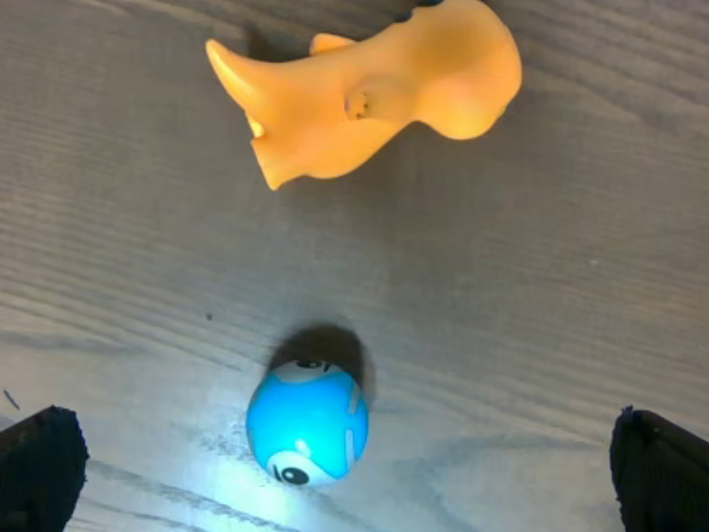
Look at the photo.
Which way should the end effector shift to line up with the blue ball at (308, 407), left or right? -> Left.
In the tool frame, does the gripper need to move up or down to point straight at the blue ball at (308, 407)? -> Down.
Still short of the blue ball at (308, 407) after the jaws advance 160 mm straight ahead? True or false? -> False.
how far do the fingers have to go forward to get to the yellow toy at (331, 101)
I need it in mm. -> ~184 mm.
